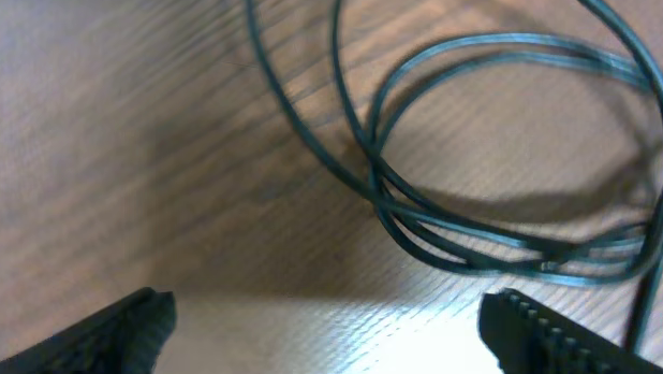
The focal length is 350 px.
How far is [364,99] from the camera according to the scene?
0.541 ft

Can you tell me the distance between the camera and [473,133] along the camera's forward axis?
0.161 meters

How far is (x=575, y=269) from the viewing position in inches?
6.00

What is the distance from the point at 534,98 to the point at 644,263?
0.087 meters

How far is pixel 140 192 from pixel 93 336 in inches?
4.31

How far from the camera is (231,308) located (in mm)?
155

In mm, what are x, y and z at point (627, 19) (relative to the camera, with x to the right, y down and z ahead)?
(141, -80, 165)

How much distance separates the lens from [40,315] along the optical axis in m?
0.158

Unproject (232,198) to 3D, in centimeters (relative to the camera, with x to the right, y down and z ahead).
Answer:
(-4.6, 0.5, 16.1)

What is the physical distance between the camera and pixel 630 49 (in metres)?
0.163

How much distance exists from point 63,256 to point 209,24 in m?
0.131

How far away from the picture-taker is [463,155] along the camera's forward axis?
0.526ft

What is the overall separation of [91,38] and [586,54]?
0.242 metres

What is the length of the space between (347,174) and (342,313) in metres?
0.062

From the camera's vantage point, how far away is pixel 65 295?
158 mm

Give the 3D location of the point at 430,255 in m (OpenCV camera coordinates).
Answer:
(0.044, 0.030, 0.155)

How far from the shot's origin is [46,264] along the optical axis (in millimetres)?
160

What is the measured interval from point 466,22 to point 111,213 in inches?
7.58
